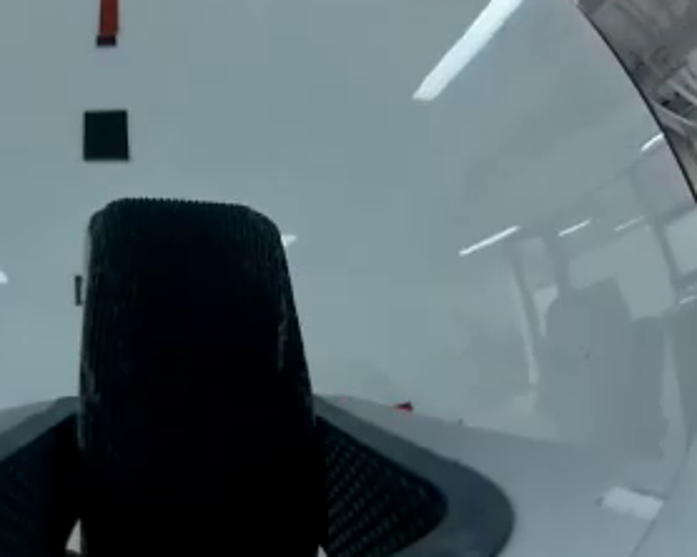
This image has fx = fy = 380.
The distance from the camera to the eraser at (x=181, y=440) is 0.079 m.
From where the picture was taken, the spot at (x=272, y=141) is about 0.175 m away.
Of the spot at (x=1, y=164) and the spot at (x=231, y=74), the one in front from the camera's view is the spot at (x=1, y=164).
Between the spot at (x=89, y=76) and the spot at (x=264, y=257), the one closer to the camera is the spot at (x=264, y=257).
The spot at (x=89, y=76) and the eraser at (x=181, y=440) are 0.167 m apart.
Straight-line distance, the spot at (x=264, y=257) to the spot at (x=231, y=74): 0.132 m.
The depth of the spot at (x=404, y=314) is 0.185 m.
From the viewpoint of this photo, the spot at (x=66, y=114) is 0.123 m away.
